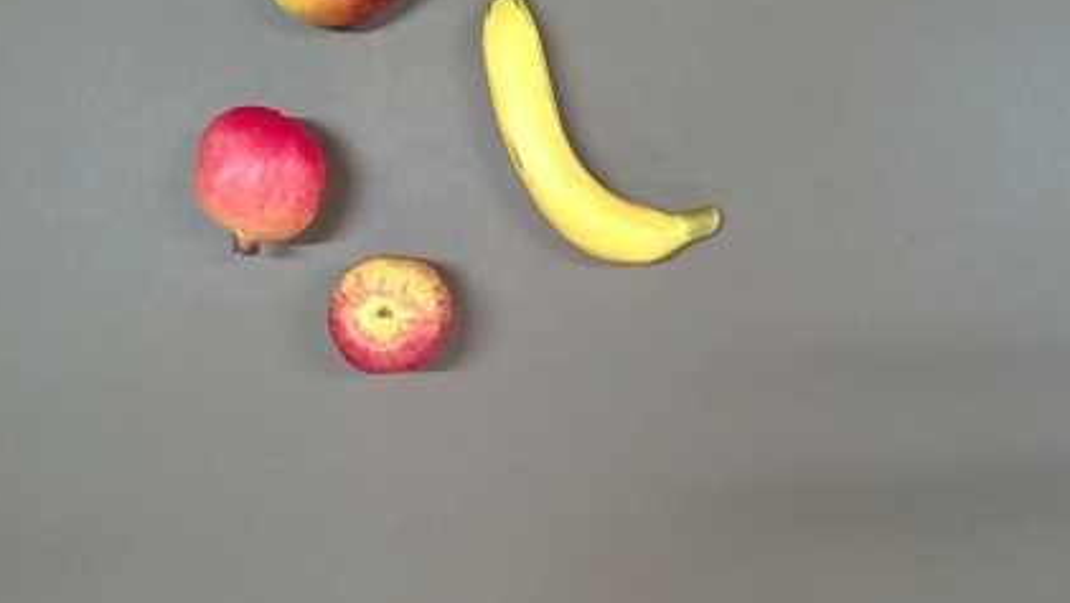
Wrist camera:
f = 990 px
If a tracker's offset is estimated x minus true x (rightward positive), and it put the estimate on the banana when the truth was the red fruit at <260, 169>, is the offset positive or negative? positive
Trimming the picture from its left side, which would disappear sooner: the banana or the red fruit at <260, 169>? the red fruit
